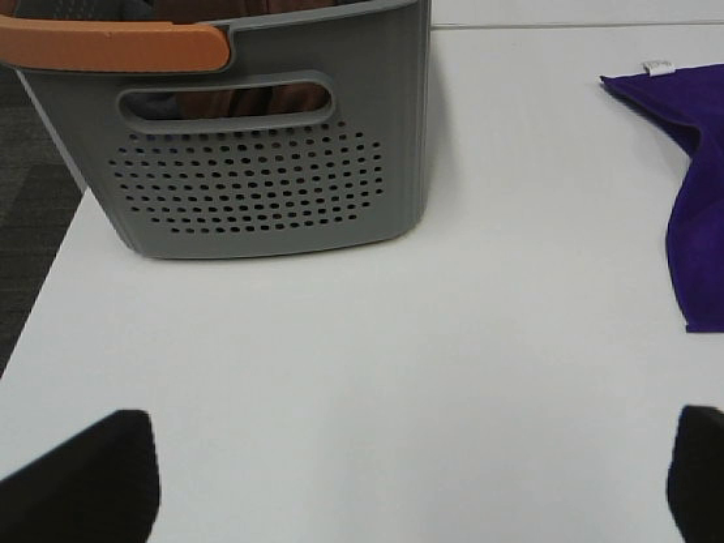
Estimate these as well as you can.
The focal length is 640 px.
In this picture, the orange handle at pixel <35, 45> is left of the gripper or right?

Left.

How should the TCP move vertically in its camera image, up or down, to point straight at the orange handle at pixel <35, 45>?

Go up.

Along the gripper's pointing direction, would the orange handle at pixel <35, 45> lie beyond a 50 cm advance?

no

